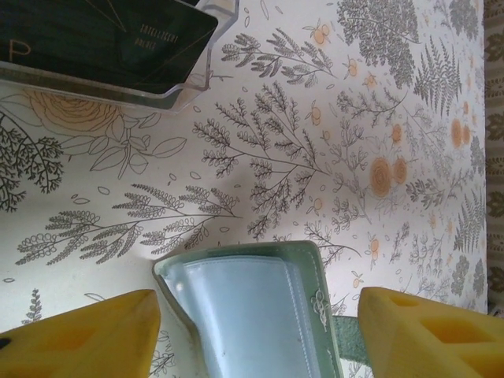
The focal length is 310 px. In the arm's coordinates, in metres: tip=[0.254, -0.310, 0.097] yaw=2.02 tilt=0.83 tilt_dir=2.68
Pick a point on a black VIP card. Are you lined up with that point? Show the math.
Black VIP card: at (142, 45)
Spot straight below the gripper: (154, 260)
Gap right in the picture ≈ -0.019 m
Gap up in the picture ≈ 0.092 m
Picture right, in the arm's axes = (cos(yaw), sin(yaw)) = (cos(2.02), sin(2.02)) = (-0.434, 0.901)
Picture up, in the arm's axes = (-sin(yaw), cos(yaw)) = (-0.901, -0.434)
Move = gap right × picture right + gap up × picture up = -0.019 × (-0.434, 0.901) + 0.092 × (-0.901, -0.434) = (-0.075, -0.057) m
New position = tip + move = (0.254, -0.310) + (-0.075, -0.057) = (0.179, -0.367) m
Distance to move = √((-0.075)² + (-0.057)²) = 0.094 m
Lined up (within 0.02 m)? 0.094 ≥ 0.02, so no
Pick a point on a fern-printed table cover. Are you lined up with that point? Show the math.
Fern-printed table cover: at (335, 133)
Spot straight below the gripper: (154, 260)
Gap right in the picture ≈ 0.150 m
Gap up in the picture ≈ 0.082 m
Picture right, in the arm's axes = (cos(yaw), sin(yaw)) = (cos(2.02), sin(2.02)) = (-0.434, 0.901)
Picture up, in the arm's axes = (-sin(yaw), cos(yaw)) = (-0.901, -0.434)
Move = gap right × picture right + gap up × picture up = 0.150 × (-0.434, 0.901) + 0.082 × (-0.901, -0.434) = (-0.139, 0.100) m
New position = tip + move = (0.254, -0.310) + (-0.139, 0.100) = (0.115, -0.210) m
Distance to move = √((-0.139)² + 0.100²) = 0.171 m
Lined up (within 0.02 m)? 0.171 ≥ 0.02, so no
